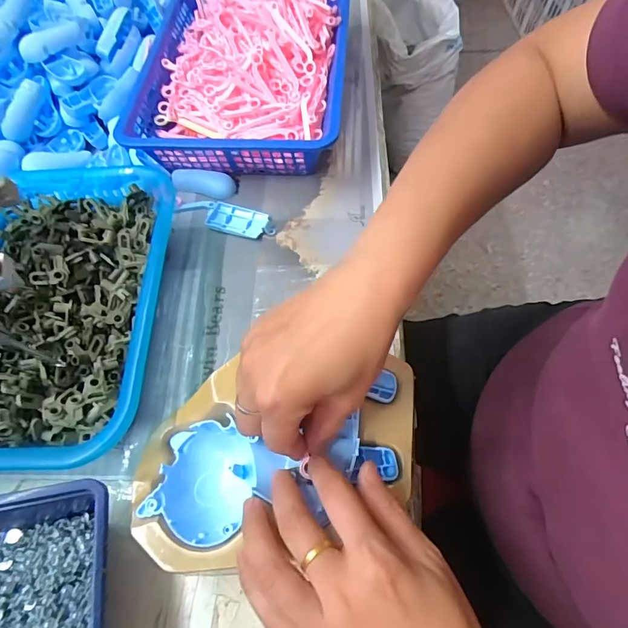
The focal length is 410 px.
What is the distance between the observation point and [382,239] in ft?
0.745

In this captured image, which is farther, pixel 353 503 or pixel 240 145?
pixel 240 145

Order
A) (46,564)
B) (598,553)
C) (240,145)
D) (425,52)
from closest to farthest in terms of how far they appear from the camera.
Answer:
1. (598,553)
2. (46,564)
3. (240,145)
4. (425,52)

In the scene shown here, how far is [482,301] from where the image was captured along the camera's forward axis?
3.762 ft

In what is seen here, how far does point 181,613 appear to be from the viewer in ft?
0.881

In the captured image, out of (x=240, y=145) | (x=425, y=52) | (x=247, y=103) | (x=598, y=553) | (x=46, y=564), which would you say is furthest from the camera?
(x=425, y=52)

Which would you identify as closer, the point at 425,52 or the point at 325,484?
the point at 325,484

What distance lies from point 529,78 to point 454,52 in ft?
3.435

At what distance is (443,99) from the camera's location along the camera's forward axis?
3.982 feet

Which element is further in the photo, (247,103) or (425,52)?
(425,52)

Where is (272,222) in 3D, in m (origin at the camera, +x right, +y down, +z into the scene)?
(-0.040, -0.090, 0.403)

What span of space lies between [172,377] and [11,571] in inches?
6.20

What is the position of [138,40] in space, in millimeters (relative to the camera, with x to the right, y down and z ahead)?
(-210, -327, 494)

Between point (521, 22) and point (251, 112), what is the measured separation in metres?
1.825

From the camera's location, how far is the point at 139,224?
36.1cm

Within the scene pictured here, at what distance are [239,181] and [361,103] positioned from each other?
0.579 feet

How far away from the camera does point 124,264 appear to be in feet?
1.173

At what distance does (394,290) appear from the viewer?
0.719ft

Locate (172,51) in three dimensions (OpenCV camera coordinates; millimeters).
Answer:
(-166, -307, 483)

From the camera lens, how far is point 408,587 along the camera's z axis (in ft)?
0.643

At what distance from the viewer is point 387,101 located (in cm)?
115.5

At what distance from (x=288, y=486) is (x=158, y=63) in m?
0.465

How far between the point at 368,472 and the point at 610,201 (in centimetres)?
141.8
